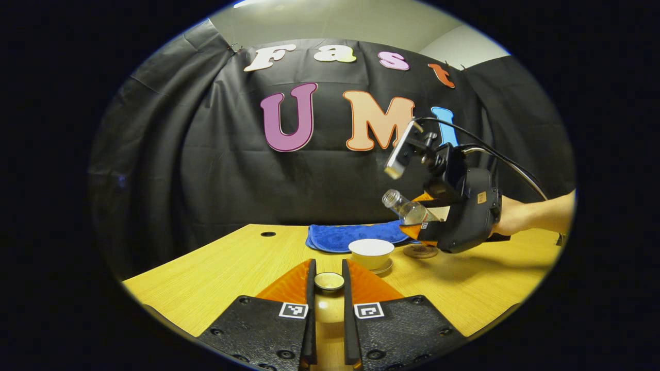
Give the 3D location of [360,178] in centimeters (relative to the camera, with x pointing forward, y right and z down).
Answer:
(64.0, 12.2, -4.9)

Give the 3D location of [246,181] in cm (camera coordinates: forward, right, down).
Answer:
(62.4, -34.3, -3.7)

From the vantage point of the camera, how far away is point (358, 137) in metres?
0.618

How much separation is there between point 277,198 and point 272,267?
15.51 inches

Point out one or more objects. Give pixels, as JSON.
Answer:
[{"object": "teacup lid", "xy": [329, 281]}]

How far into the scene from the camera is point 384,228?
490 mm

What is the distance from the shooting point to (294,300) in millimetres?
79

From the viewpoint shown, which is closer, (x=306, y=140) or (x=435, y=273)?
(x=435, y=273)

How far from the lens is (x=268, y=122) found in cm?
60.9

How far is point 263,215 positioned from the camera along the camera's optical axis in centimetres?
64.4

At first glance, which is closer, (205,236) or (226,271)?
(226,271)

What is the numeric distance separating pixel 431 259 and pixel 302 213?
1.655ft

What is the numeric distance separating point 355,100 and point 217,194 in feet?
2.435

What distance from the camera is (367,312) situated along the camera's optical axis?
0.061 m

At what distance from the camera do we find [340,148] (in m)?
0.625

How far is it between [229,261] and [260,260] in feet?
0.236

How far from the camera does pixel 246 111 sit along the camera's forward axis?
1.984 feet

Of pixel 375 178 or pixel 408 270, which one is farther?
pixel 375 178
